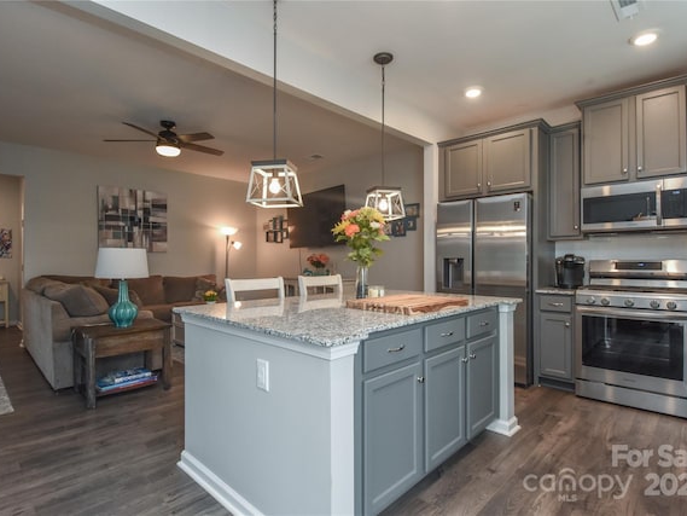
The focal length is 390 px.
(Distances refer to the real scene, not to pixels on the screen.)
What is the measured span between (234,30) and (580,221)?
321 centimetres

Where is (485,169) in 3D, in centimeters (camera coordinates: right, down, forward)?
(144, -89, 388)

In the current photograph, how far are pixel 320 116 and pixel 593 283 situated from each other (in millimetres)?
3175

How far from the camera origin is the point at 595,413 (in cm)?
291

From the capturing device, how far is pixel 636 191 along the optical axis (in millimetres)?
3160

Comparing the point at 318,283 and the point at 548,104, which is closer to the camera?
the point at 318,283

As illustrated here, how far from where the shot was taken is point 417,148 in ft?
16.6

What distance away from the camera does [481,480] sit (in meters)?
2.03

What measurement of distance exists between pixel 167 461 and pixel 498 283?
2981 millimetres

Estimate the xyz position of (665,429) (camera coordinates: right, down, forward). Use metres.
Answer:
(2.22, 1.18, 2.63)

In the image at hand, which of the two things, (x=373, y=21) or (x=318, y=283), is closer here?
(x=373, y=21)

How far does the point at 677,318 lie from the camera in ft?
9.16

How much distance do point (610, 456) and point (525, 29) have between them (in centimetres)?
275

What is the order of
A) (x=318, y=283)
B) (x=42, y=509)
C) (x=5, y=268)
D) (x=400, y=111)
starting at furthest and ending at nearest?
(x=5, y=268) > (x=400, y=111) > (x=318, y=283) > (x=42, y=509)

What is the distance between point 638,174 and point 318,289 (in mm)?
4181

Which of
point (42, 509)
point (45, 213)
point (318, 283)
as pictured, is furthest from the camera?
point (45, 213)

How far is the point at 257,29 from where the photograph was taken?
2559 mm

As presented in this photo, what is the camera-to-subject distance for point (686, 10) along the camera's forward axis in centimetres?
236

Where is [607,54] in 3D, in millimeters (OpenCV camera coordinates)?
(1998, -1532, 2894)

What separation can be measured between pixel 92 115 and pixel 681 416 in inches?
234

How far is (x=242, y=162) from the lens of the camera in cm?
611

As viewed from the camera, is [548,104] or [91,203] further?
[91,203]

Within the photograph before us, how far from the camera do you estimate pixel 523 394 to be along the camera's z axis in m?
3.35
